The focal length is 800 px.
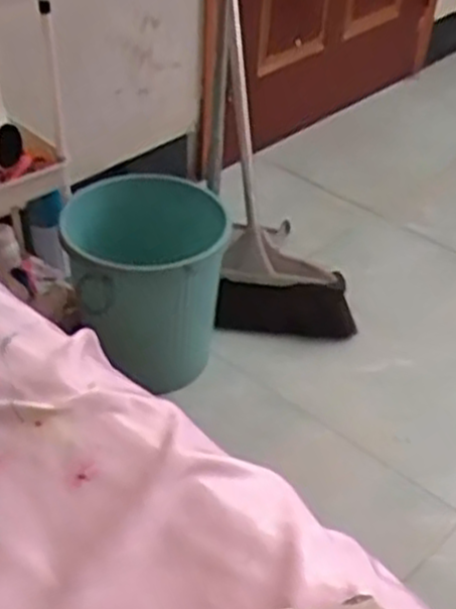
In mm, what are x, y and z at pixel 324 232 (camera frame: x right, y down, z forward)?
(237, -168, 2064)

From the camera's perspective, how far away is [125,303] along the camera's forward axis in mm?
1250

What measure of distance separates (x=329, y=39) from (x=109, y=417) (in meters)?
1.932

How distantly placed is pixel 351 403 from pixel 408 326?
214 mm

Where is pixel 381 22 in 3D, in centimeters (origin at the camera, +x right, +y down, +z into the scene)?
(43.1, -77.6, 249.3)

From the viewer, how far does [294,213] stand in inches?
80.97

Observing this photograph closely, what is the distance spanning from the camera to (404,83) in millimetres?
2712

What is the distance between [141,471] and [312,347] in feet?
3.217

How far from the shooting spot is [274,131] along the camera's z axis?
220.2 centimetres

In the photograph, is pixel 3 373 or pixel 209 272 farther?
pixel 209 272

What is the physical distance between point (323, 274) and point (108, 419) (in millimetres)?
1013

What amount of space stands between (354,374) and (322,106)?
1124 millimetres

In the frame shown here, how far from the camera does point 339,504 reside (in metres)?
1.209

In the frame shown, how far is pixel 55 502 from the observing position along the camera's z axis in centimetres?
54.2

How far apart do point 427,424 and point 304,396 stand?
0.777 ft

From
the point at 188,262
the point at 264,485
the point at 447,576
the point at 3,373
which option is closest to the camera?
the point at 264,485

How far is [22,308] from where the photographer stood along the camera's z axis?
2.364 feet

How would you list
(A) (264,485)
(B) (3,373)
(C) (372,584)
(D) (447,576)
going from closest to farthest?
(C) (372,584) → (A) (264,485) → (B) (3,373) → (D) (447,576)

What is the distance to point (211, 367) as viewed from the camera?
4.800ft

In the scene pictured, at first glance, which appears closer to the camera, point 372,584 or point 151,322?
point 372,584

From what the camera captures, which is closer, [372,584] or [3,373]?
[372,584]

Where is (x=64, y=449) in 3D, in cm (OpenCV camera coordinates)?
(-11.9, 10.5, 57.4)

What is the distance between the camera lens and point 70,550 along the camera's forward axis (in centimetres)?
51.4
